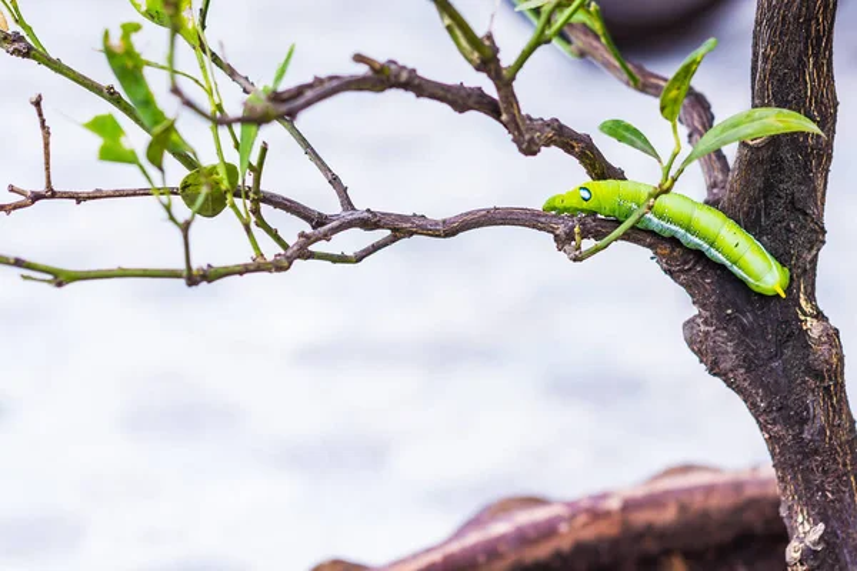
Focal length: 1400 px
Work out how far the green leaf at [750, 129] is from the camera's viewpoint. Tell me briefly.

It's about 40.9 cm away.

